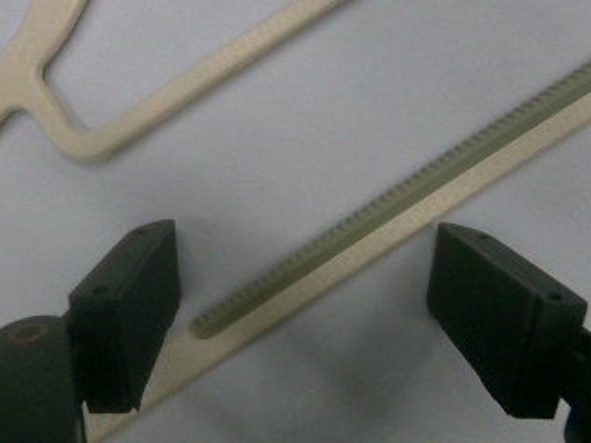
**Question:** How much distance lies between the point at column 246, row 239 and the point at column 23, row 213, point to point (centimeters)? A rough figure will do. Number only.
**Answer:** 6

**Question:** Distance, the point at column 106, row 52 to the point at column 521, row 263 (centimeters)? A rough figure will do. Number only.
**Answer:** 10

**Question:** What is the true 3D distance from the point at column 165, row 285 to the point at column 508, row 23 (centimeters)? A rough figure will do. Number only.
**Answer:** 10

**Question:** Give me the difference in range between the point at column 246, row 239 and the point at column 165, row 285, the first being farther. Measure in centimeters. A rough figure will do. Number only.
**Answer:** 2

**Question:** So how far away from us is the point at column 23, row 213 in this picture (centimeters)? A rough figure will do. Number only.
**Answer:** 10

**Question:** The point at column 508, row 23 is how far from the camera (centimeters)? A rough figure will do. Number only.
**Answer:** 10

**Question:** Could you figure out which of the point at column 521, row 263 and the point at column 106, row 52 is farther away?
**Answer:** point at column 106, row 52

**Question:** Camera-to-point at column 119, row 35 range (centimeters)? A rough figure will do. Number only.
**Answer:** 10

